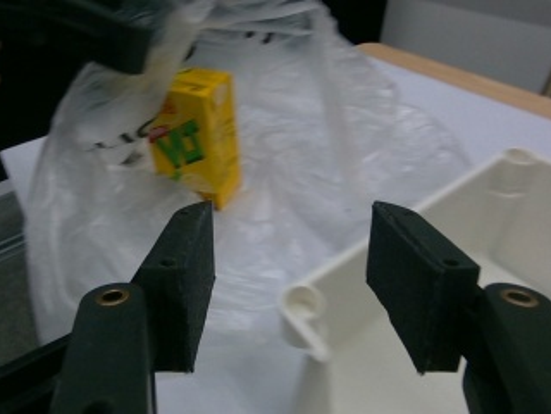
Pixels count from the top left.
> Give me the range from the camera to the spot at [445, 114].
About 16.9 in.
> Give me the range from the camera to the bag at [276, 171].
About 13.8 in.
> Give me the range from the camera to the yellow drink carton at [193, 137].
About 11.0 in.
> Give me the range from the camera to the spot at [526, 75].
About 51.6 in.
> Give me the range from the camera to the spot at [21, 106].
About 39.8 in.
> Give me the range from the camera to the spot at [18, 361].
About 2.4 in.
